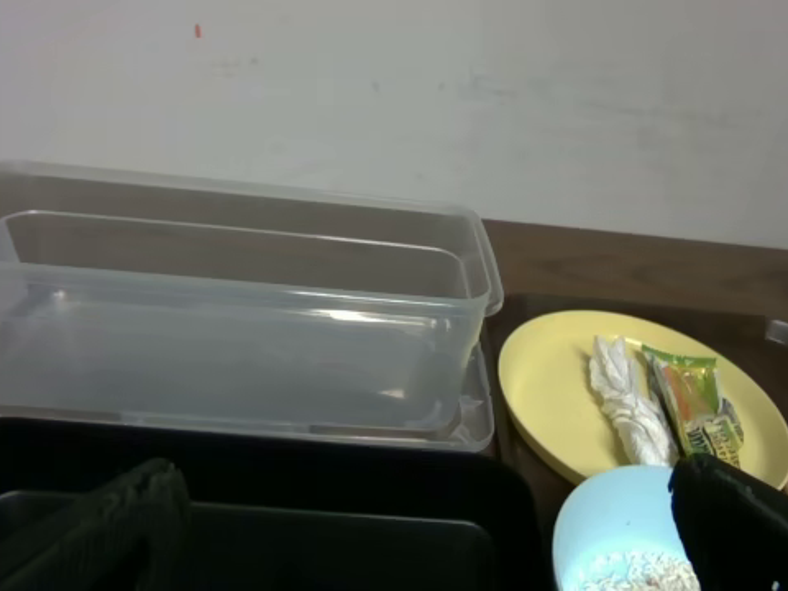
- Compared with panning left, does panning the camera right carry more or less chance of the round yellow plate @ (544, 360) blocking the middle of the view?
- More
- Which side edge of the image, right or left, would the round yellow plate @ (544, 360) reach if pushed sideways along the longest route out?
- Left
